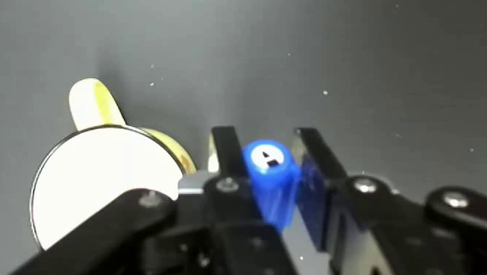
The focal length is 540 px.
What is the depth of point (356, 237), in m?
0.113
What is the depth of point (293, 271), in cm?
9.0
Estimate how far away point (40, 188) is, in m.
0.311
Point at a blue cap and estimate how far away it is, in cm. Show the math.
Position in the image: (268, 156)
Edge pixels: (264, 140), (288, 224)
Apparent size = sqrt((288 - 264)^2 + (224 - 140)^2) = 87 px
Physical size ≈ 2.6 cm
Distance = focal length * physical size / apparent size = 540 * 2.6 / 87 = 16.1 cm
